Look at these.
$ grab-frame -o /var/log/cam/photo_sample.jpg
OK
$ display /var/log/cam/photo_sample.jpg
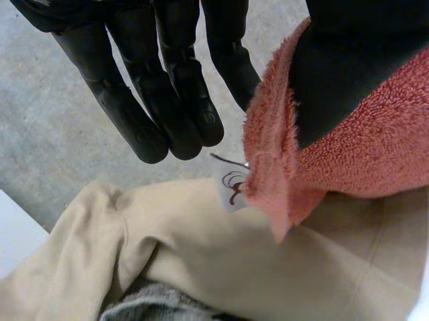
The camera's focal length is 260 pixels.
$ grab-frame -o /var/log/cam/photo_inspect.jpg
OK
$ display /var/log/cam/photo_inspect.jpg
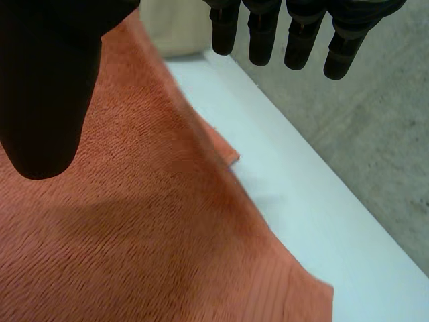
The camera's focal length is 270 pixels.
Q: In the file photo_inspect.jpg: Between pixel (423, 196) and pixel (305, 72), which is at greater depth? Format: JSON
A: {"value": "pixel (305, 72)"}
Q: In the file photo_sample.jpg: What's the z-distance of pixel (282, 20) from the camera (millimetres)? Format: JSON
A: {"value_mm": 567}
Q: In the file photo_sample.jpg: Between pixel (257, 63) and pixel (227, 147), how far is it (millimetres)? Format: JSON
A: {"value_mm": 195}
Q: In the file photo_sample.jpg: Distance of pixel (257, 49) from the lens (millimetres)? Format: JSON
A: {"value_mm": 565}
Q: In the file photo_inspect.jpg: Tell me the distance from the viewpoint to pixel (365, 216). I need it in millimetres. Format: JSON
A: {"value_mm": 434}
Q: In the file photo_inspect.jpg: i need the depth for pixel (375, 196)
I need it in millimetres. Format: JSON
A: {"value_mm": 477}
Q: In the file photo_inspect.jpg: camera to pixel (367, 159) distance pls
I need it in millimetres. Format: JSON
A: {"value_mm": 487}
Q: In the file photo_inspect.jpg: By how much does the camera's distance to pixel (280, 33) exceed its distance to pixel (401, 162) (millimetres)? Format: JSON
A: {"value_mm": 143}
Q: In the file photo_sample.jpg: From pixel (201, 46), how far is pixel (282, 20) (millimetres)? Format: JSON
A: {"value_mm": 193}
